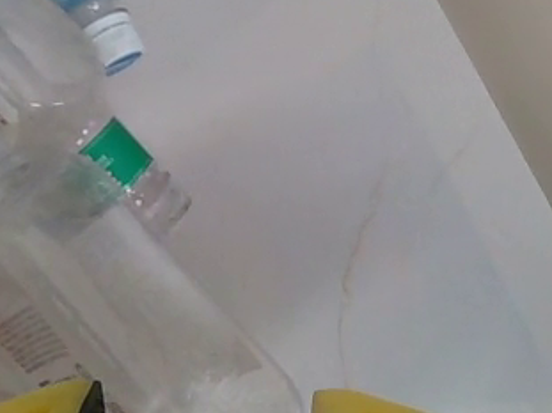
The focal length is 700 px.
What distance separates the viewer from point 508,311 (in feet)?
1.745

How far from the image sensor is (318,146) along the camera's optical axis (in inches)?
18.08

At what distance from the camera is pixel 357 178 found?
474mm

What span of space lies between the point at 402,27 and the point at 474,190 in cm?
14.2

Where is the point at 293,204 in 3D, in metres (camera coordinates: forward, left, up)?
(0.428, -0.010, 0.001)

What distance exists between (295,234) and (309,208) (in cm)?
2.4

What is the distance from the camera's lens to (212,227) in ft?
1.253

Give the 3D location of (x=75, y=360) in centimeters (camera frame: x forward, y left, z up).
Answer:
(24.3, 7.1, -5.4)

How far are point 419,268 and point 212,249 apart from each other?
170 mm

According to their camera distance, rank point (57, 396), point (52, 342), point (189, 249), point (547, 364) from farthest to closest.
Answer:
point (547, 364) > point (189, 249) > point (52, 342) > point (57, 396)

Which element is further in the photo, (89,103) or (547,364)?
(547,364)

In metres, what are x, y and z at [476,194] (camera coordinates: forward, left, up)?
(0.557, -0.153, 0.010)

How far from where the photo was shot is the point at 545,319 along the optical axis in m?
0.559

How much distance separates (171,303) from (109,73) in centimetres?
14.0

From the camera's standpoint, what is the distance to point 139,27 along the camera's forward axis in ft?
1.293

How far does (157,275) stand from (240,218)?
0.145 m

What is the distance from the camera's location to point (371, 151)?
49.3 cm

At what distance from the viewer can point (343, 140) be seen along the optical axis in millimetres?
477

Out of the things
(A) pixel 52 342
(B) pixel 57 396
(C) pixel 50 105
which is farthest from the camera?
(C) pixel 50 105

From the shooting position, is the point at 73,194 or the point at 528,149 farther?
the point at 528,149

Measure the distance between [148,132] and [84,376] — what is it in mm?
162

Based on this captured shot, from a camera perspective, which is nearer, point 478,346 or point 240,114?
point 240,114

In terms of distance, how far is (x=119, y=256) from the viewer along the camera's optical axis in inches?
9.71
